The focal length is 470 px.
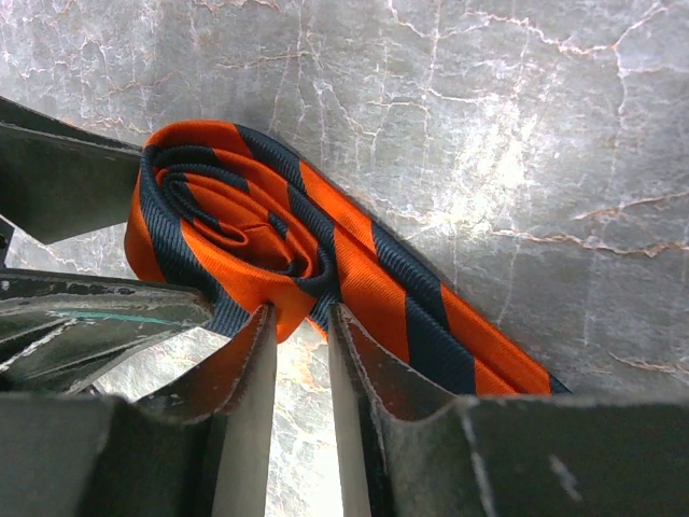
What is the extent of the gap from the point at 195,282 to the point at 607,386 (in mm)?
109

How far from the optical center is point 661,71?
9.6cm

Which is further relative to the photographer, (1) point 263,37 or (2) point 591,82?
(1) point 263,37

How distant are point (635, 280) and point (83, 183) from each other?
163mm

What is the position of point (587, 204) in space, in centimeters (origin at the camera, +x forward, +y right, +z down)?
(10.8, 5.4, -1.2)

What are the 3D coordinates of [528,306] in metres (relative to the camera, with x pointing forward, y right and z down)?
(0.120, 0.046, 0.012)

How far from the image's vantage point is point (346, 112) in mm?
139

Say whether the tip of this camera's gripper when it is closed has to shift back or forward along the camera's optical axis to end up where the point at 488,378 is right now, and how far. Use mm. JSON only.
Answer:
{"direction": "back", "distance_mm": 27}

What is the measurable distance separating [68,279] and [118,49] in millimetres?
132

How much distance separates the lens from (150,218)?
128 mm

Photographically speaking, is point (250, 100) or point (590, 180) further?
point (250, 100)

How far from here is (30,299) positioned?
0.354 ft

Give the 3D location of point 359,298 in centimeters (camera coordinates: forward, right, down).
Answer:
(13.9, 0.4, 1.2)

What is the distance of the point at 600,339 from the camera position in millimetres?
113

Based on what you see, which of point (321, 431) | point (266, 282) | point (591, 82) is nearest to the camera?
point (591, 82)

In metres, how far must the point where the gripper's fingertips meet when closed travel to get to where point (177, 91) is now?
0.105

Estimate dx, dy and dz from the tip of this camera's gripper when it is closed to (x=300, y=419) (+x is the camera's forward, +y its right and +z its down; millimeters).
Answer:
(32, -4, 46)

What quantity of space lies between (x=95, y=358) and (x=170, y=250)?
42 mm

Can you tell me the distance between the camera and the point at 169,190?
0.437ft

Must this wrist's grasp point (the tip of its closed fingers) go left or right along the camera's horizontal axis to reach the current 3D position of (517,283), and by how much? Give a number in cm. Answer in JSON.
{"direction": "right", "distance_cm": 5.7}

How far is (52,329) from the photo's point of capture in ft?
0.384

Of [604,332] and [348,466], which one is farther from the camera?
[604,332]

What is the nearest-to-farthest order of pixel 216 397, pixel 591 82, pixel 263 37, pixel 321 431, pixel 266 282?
pixel 216 397, pixel 591 82, pixel 266 282, pixel 263 37, pixel 321 431

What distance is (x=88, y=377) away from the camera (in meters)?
0.136

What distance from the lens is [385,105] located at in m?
0.131

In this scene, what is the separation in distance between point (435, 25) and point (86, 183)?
121 mm

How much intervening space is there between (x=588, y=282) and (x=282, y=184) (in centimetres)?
9.0
